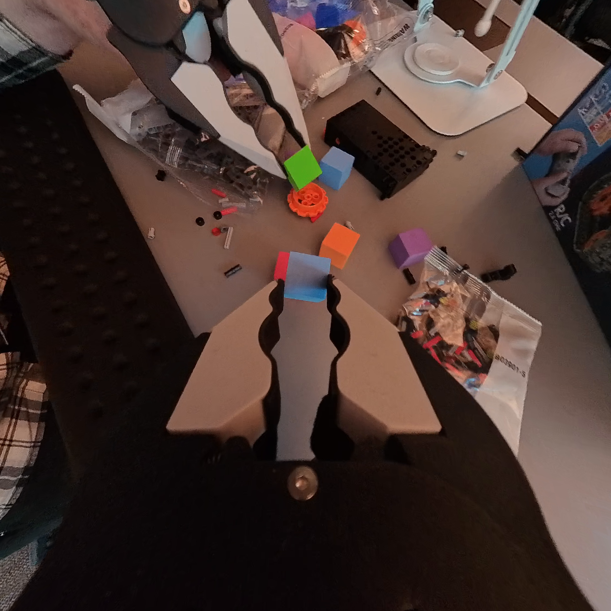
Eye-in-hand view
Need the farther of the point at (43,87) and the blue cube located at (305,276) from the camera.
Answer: The point at (43,87) is deeper.
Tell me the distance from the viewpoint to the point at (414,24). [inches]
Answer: Maybe 14.0 inches.
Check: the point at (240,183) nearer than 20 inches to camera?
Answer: Yep
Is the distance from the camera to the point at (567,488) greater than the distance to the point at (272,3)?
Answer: Nope
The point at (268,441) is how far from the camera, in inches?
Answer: Maybe 7.6 inches.
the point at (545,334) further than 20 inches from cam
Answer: Nope
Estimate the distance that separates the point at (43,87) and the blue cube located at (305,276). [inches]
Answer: They're about 14.5 inches apart.
